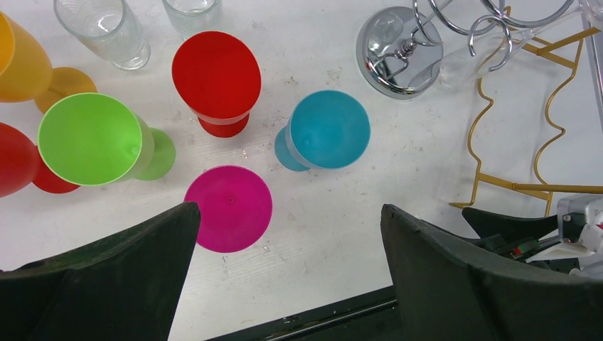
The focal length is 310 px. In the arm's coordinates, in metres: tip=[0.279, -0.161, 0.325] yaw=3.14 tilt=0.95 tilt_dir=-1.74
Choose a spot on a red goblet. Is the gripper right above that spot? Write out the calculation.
Red goblet: at (216, 74)
Where the gripper would land: (261, 199)
Gap right in the image ≈ -0.044 m
Gap up in the image ≈ 0.121 m
Image right, in the arm's axes = (cos(yaw), sin(yaw)) = (cos(3.14), sin(3.14)) = (-1.000, 0.002)
Image up, in the arm's axes = (-sin(yaw), cos(yaw)) = (-0.002, -1.000)
Move = gap right * image right + gap up * image up = -0.044 * (-1.000, 0.002) + 0.121 * (-0.002, -1.000) = (0.044, -0.121) m
Goal = tip + move = (0.279, -0.161) + (0.044, -0.121) = (0.323, -0.282) m
Length of the move = sqrt(0.044^2 + (-0.121)^2) = 0.129 m
Lined up (within 0.02 m)? 0.129 >= 0.02, so no
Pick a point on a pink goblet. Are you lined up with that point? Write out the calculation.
Pink goblet: at (228, 208)
Where the gripper would land: (261, 199)
Gap right in the image ≈ -0.030 m
Gap up in the image ≈ -0.008 m
Image right, in the arm's axes = (cos(yaw), sin(yaw)) = (cos(3.14), sin(3.14)) = (-1.000, 0.002)
Image up, in the arm's axes = (-sin(yaw), cos(yaw)) = (-0.002, -1.000)
Move = gap right * image right + gap up * image up = -0.030 * (-1.000, 0.002) + (-0.008) * (-0.002, -1.000) = (0.030, 0.008) m
Goal = tip + move = (0.279, -0.161) + (0.030, 0.008) = (0.309, -0.153) m
Length of the move = sqrt(0.030^2 + 0.008^2) = 0.031 m
Lined up (within 0.02 m)? 0.031 >= 0.02, so no
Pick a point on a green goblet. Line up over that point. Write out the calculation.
Green goblet: at (90, 138)
Where the gripper would land: (261, 199)
Gap right in the image ≈ -0.156 m
Gap up in the image ≈ 0.056 m
Image right, in the arm's axes = (cos(yaw), sin(yaw)) = (cos(3.14), sin(3.14)) = (-1.000, 0.002)
Image up, in the arm's axes = (-sin(yaw), cos(yaw)) = (-0.002, -1.000)
Move = gap right * image right + gap up * image up = -0.156 * (-1.000, 0.002) + 0.056 * (-0.002, -1.000) = (0.156, -0.056) m
Goal = tip + move = (0.279, -0.161) + (0.156, -0.056) = (0.435, -0.217) m
Length of the move = sqrt(0.156^2 + (-0.056)^2) = 0.166 m
Lined up to begin with (within 0.02 m)? 0.166 >= 0.02, so no
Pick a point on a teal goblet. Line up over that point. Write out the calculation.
Teal goblet: at (329, 129)
Where the gripper would land: (261, 199)
Gap right in the image ≈ 0.089 m
Gap up in the image ≈ 0.084 m
Image right, in the arm's axes = (cos(yaw), sin(yaw)) = (cos(3.14), sin(3.14)) = (-1.000, 0.002)
Image up, in the arm's axes = (-sin(yaw), cos(yaw)) = (-0.002, -1.000)
Move = gap right * image right + gap up * image up = 0.089 * (-1.000, 0.002) + 0.084 * (-0.002, -1.000) = (-0.089, -0.084) m
Goal = tip + move = (0.279, -0.161) + (-0.089, -0.084) = (0.190, -0.245) m
Length of the move = sqrt((-0.089)^2 + (-0.084)^2) = 0.122 m
Lined up to begin with (within 0.02 m)? 0.122 >= 0.02, so no
